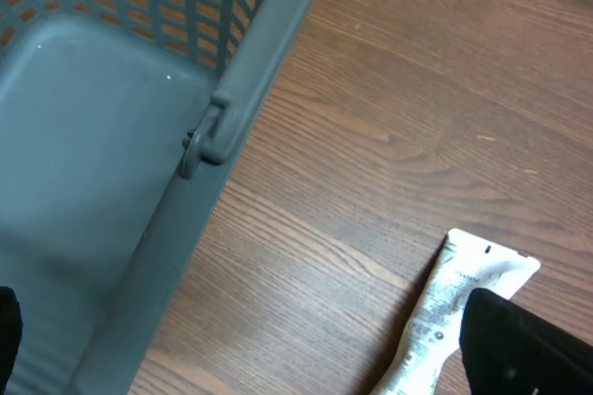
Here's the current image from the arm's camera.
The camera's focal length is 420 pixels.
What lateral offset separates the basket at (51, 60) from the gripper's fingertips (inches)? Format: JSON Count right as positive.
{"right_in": -7.3}

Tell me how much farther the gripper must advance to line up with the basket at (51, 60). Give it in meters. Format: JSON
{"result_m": 0.350}

